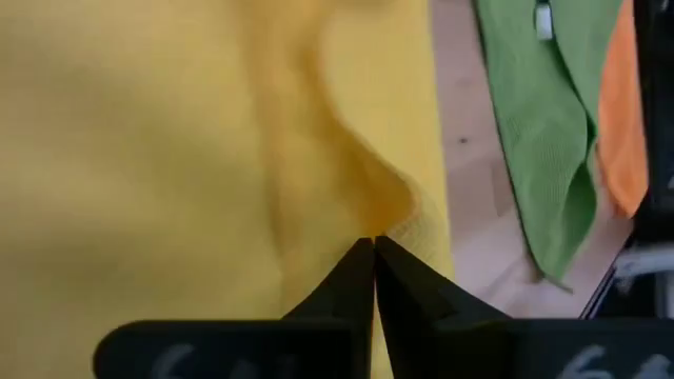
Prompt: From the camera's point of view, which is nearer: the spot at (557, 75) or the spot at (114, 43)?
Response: The spot at (114, 43).

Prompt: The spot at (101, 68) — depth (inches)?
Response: 3.3 inches.

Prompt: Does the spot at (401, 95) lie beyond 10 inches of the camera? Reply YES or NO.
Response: NO.

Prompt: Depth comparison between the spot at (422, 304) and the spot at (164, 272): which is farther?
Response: The spot at (164, 272).

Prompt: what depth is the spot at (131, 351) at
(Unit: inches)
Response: 1.4 inches.

